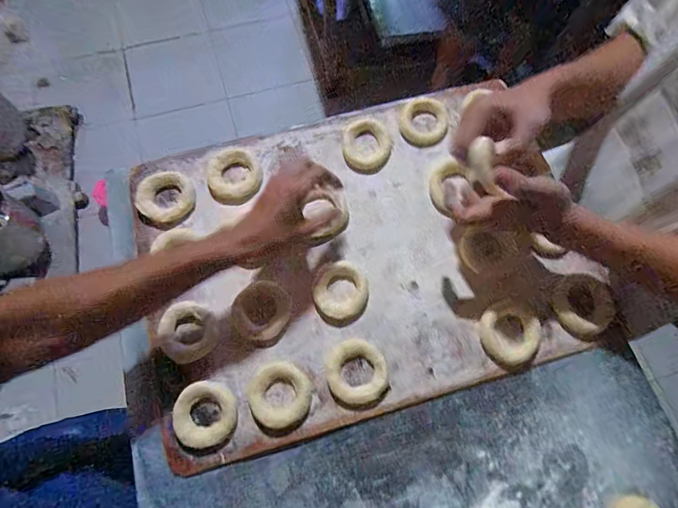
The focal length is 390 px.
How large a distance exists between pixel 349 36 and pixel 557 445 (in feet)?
1.811

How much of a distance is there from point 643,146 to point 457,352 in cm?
36.0

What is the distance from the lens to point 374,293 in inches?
20.10

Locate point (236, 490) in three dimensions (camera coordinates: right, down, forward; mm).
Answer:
(-117, 269, 443)

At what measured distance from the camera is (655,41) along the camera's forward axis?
0.492 m

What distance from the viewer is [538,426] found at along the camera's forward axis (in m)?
0.475

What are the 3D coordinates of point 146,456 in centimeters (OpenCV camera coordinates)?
(-22.2, 23.5, 45.0)

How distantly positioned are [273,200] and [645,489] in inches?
21.37

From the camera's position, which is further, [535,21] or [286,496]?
[535,21]

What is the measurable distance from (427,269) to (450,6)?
365 mm

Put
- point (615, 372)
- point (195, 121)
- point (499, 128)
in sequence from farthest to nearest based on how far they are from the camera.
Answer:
1. point (195, 121)
2. point (615, 372)
3. point (499, 128)

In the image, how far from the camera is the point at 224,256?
0.420m

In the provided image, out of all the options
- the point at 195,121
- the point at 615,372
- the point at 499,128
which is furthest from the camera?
the point at 195,121

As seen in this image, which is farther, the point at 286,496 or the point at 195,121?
the point at 195,121

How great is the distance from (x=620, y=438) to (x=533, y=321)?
0.166 metres

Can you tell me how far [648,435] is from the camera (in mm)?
471

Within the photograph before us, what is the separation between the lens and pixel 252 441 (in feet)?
1.499

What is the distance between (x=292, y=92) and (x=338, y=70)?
0.227 ft

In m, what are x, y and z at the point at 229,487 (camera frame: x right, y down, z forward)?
(-0.125, 0.266, 0.444)

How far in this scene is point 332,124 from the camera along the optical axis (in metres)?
0.594

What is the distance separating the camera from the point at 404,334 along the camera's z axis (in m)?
0.497

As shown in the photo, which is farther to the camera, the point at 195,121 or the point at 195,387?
the point at 195,121

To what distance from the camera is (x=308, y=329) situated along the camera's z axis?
1.613ft
